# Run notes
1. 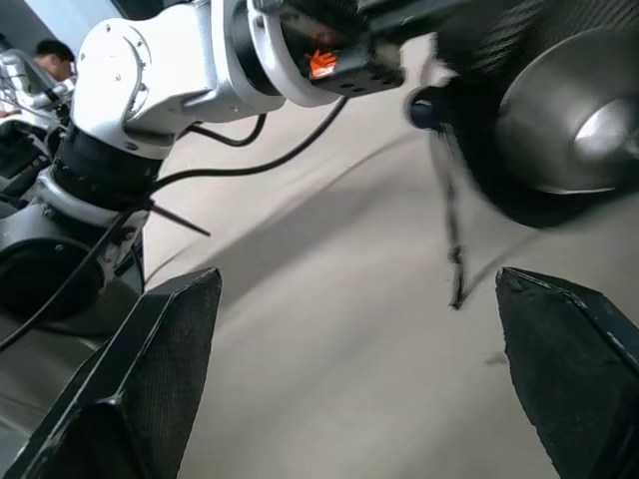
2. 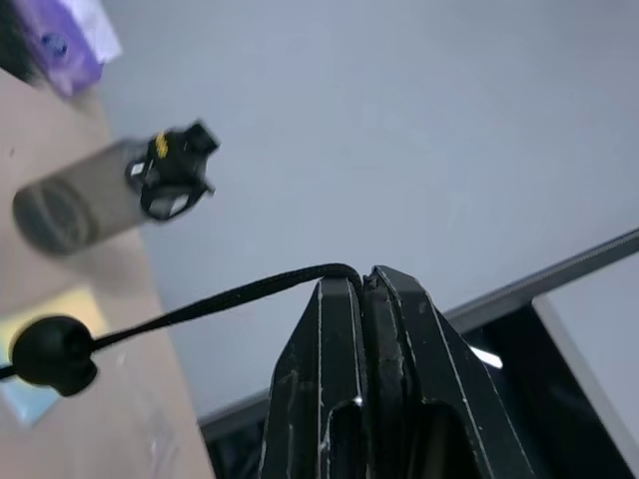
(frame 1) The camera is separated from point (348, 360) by 7.3 in.
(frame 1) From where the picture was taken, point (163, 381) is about 2.6 in away.
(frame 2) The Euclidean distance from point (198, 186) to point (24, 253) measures 6.9 in.
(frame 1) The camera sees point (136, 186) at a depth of 9.7 in.
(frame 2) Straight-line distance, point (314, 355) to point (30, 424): 12.7 in.
